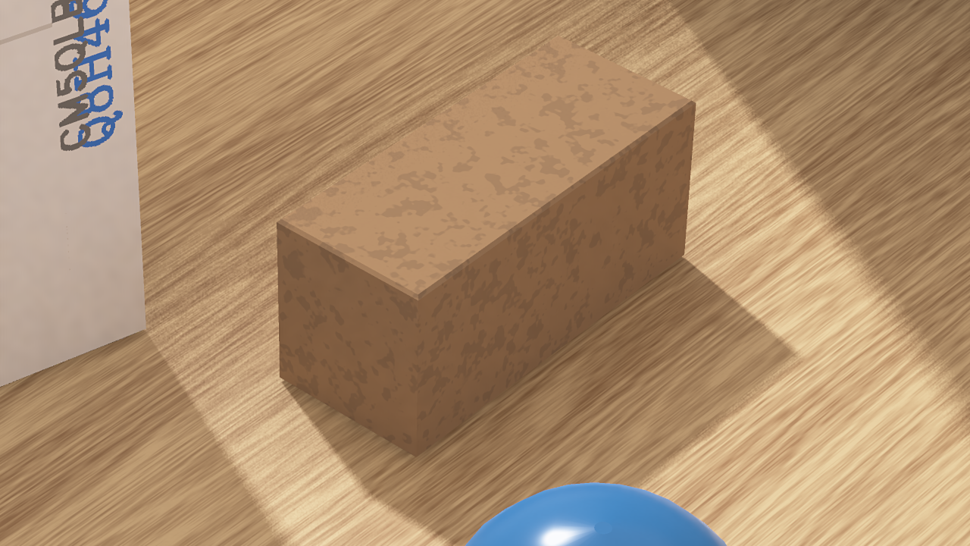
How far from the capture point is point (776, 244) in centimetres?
80.3

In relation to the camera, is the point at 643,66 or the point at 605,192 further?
the point at 643,66

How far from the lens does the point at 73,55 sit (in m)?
0.713

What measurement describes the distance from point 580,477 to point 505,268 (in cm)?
5.0

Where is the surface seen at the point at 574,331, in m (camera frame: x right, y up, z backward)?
(0.021, -0.014, -0.770)

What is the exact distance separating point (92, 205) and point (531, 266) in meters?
0.100

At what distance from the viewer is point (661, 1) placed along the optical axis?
0.886 metres

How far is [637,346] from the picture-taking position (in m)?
0.771

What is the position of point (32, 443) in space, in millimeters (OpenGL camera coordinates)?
(-102, -38, -739)

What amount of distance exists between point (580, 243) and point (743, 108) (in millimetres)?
109

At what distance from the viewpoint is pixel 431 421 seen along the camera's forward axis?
2.413 feet

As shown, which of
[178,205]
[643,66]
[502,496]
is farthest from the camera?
[643,66]

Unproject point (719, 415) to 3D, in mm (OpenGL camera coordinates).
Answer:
(54, -33, -752)

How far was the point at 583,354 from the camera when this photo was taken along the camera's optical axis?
0.768 metres

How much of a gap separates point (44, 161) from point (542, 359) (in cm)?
12.6

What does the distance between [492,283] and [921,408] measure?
0.106 meters

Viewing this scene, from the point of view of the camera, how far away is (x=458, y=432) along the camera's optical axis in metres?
0.745

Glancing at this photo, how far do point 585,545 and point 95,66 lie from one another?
173 mm

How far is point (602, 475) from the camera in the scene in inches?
28.93

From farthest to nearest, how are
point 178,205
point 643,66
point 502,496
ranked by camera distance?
1. point 643,66
2. point 178,205
3. point 502,496

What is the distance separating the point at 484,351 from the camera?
2.431 feet

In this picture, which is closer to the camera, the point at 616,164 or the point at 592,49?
the point at 616,164

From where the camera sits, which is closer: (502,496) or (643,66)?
(502,496)
